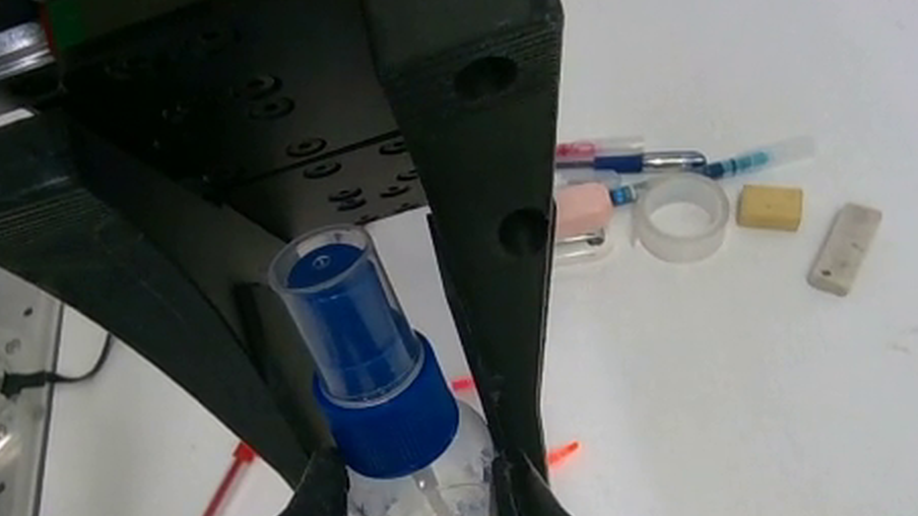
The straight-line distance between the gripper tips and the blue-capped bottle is 0.6 inches.
